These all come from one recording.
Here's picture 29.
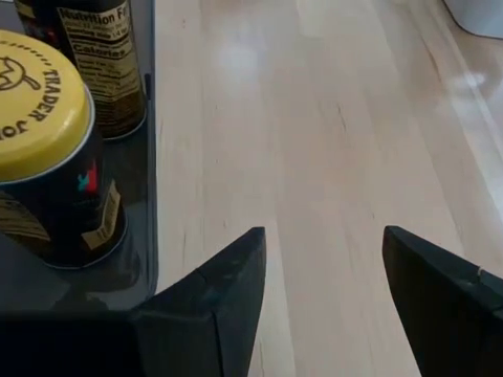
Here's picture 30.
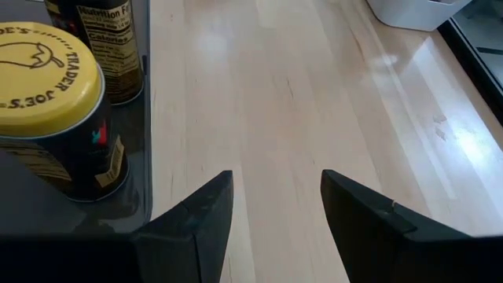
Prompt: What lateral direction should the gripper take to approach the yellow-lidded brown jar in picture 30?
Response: left

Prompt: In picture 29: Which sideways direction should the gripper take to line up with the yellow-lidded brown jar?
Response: left

